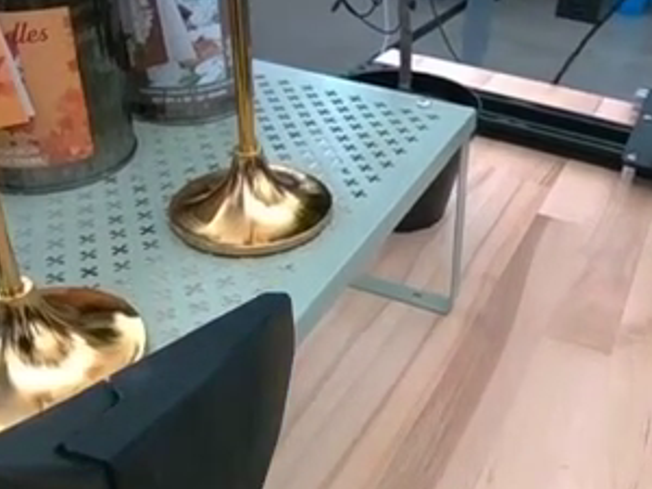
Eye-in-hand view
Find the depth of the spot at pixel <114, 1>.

About 31.8 cm.

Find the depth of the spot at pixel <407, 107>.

About 40.0 cm.

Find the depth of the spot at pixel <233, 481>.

About 8.7 cm.

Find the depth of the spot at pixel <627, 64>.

About 304.2 cm.

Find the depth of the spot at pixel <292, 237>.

About 28.5 cm.

